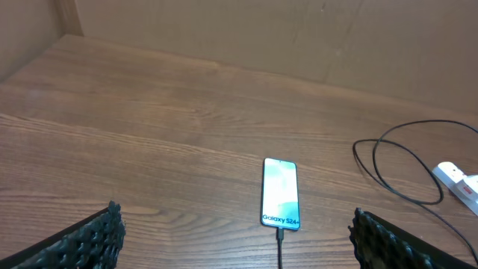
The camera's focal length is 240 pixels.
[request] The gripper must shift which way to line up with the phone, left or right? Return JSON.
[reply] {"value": "right"}
